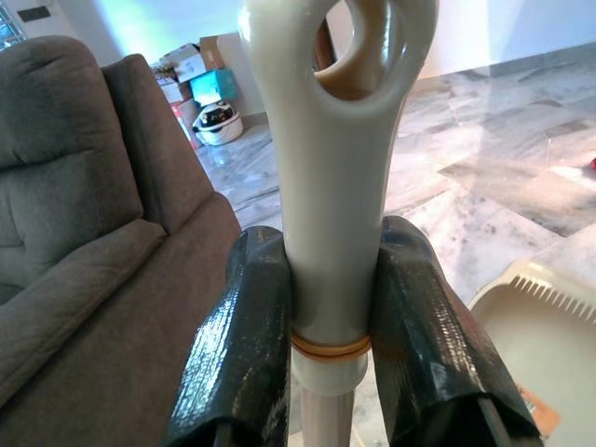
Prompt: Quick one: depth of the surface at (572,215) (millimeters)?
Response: The camera is 1124 mm from the surface at (572,215).

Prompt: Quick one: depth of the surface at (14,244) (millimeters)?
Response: The camera is 932 mm from the surface at (14,244).

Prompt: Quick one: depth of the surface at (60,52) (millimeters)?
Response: The camera is 750 mm from the surface at (60,52).

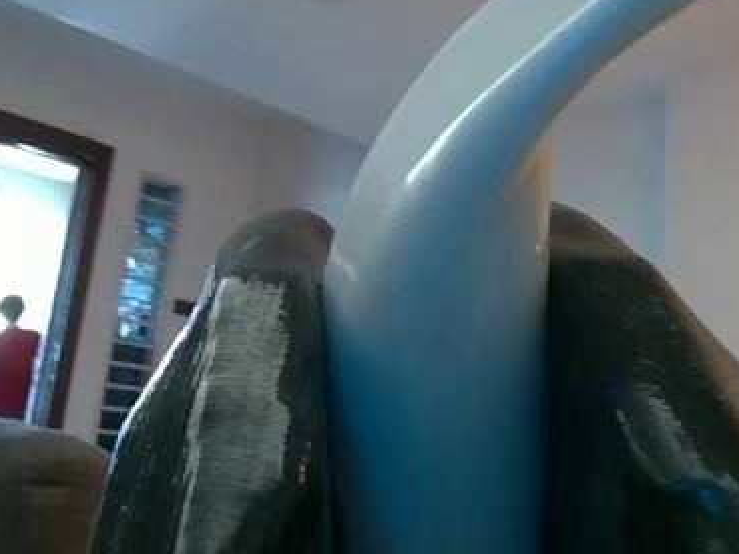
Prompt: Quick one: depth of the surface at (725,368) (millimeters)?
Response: The camera is 67 mm from the surface at (725,368).

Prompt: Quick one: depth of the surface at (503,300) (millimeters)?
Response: The camera is 68 mm from the surface at (503,300).

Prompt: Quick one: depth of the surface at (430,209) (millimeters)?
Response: The camera is 66 mm from the surface at (430,209).

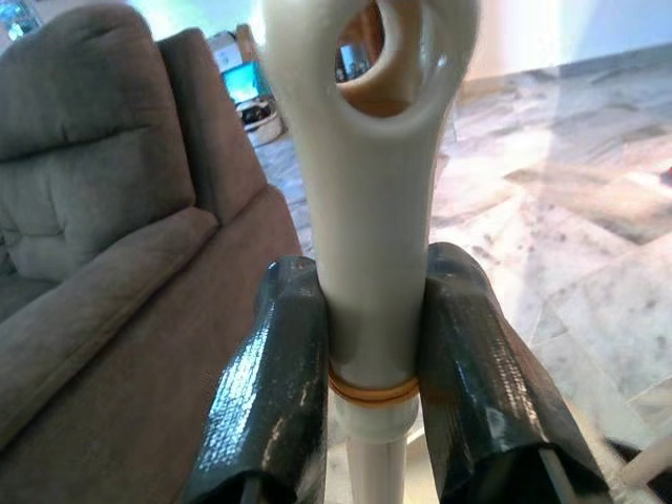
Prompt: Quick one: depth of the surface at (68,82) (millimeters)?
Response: The camera is 789 mm from the surface at (68,82).

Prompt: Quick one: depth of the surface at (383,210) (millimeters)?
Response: The camera is 66 mm from the surface at (383,210).

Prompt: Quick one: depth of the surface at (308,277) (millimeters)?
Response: The camera is 83 mm from the surface at (308,277).

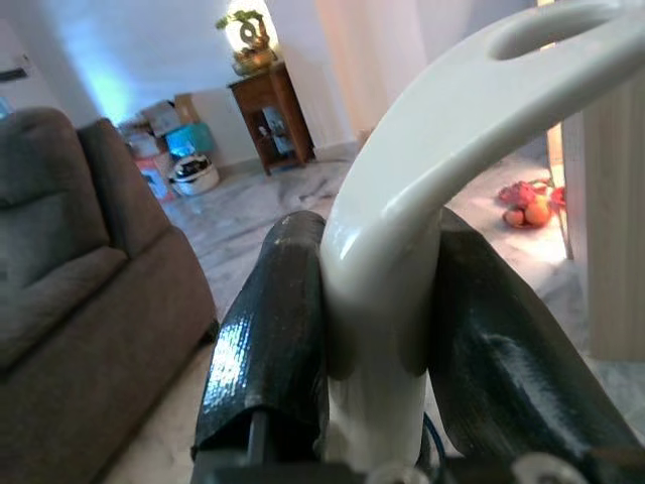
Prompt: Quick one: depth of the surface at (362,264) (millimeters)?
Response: The camera is 63 mm from the surface at (362,264).

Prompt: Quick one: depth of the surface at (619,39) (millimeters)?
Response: The camera is 82 mm from the surface at (619,39).

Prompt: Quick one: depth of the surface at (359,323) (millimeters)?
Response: The camera is 67 mm from the surface at (359,323).

